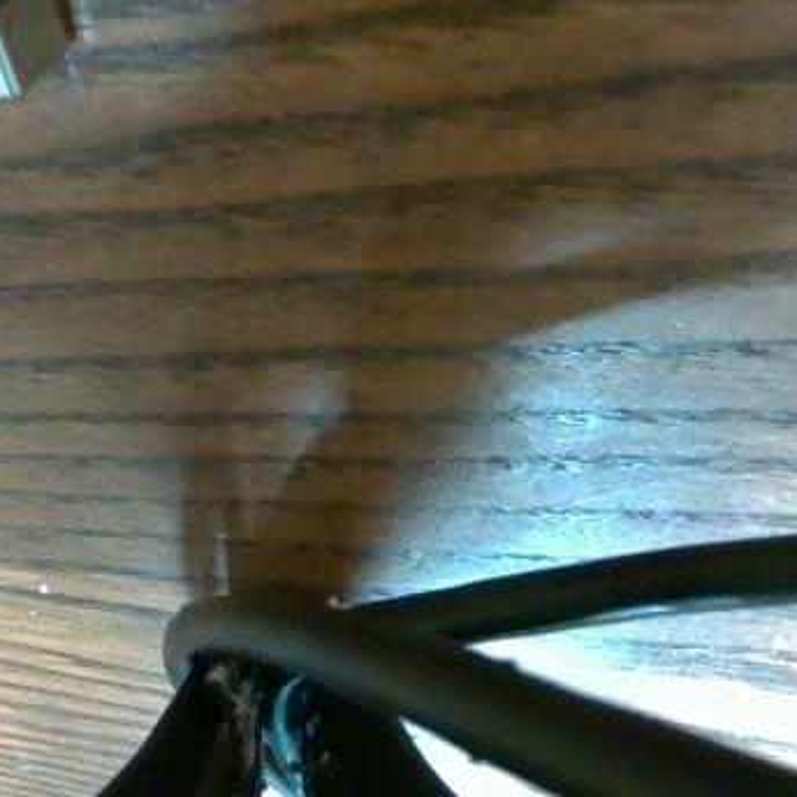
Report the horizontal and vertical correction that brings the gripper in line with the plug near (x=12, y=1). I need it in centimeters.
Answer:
Left: 1.8 cm, up: 7.3 cm
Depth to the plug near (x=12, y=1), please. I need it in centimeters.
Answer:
About 5.1 cm
